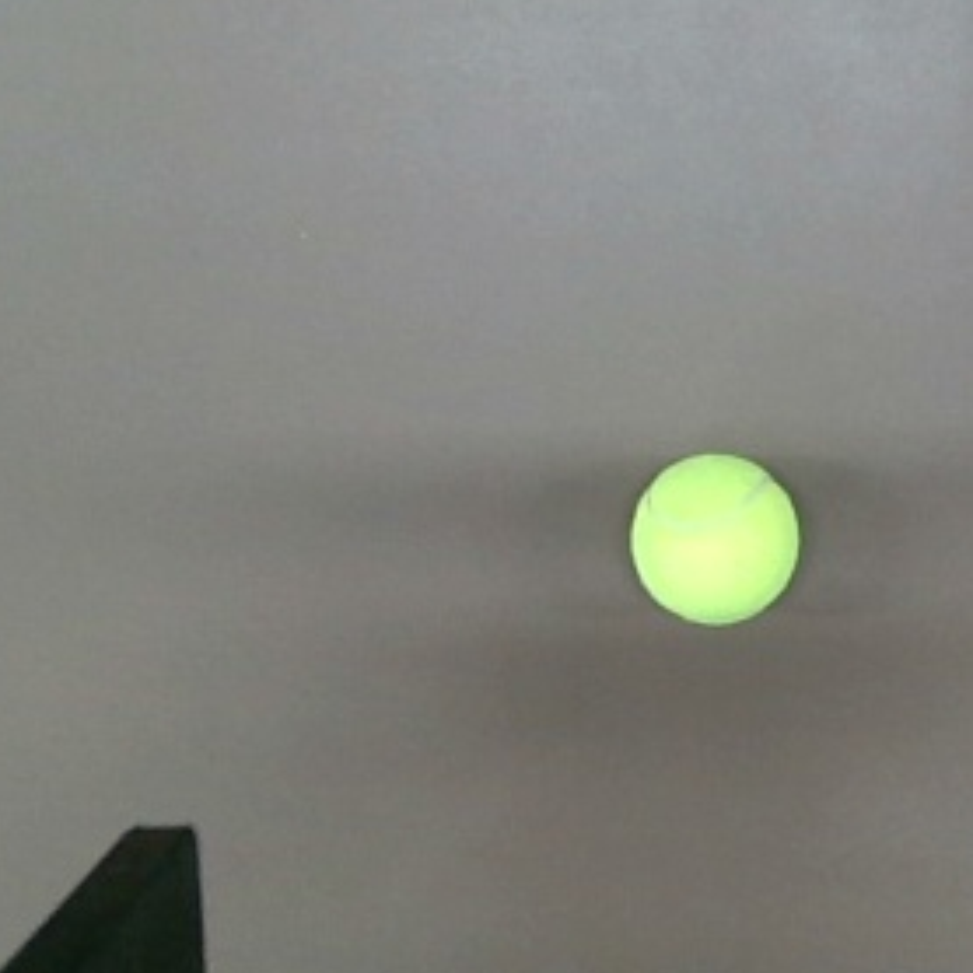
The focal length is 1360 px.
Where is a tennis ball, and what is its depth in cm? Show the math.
Position in the image: (715, 526)
Opposite edges: (631, 540), (799, 540)
Apparent size = 799 - 631 = 168 px
Real size ≈ 6.3 cm
Distance from the camera = focal length × real size / apparent size = 1360 × 6.3 / 168 = 51.0 cm
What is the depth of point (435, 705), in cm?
56.6
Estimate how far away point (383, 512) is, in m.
0.56
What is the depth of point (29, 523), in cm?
56.2
